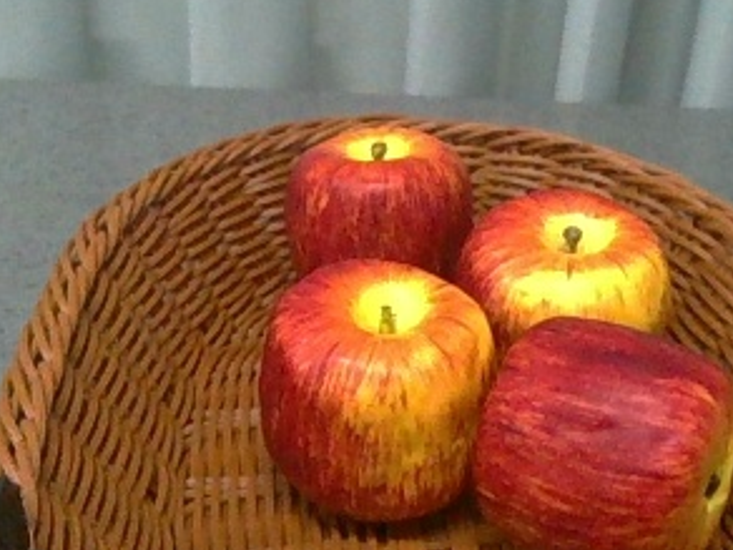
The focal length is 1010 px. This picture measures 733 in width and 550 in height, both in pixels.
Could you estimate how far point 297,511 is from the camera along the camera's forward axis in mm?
296

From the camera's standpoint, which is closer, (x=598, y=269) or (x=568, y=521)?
(x=568, y=521)

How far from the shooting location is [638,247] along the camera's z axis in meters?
0.320

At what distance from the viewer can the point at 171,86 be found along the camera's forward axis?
679 mm

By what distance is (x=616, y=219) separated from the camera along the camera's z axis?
33.0cm

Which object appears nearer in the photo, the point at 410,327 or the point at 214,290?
the point at 410,327

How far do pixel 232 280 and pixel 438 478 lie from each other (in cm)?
14.9

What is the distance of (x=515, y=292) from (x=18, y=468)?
15.6 cm

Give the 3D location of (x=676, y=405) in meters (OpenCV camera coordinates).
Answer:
(0.075, 0.032, 0.243)

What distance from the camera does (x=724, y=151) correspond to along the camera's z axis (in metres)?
0.592

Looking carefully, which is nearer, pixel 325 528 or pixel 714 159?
pixel 325 528

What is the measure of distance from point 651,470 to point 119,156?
0.384 metres

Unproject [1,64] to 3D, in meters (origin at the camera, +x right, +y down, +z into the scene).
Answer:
(-0.240, -0.138, 0.651)

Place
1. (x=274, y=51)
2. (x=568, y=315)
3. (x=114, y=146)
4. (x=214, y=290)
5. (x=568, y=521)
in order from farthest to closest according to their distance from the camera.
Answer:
(x=274, y=51)
(x=114, y=146)
(x=214, y=290)
(x=568, y=315)
(x=568, y=521)

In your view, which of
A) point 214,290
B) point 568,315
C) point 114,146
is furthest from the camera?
point 114,146

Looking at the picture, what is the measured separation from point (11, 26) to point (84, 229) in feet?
1.197

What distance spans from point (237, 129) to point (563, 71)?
0.222 metres

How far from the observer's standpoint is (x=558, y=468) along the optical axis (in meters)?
0.246

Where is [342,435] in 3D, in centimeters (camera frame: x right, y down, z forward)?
(-0.6, 4.2, 26.3)

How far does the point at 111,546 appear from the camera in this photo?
25.1 cm

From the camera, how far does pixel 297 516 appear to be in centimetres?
29.4

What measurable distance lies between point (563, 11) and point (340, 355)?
0.449 metres

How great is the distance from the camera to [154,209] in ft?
1.183
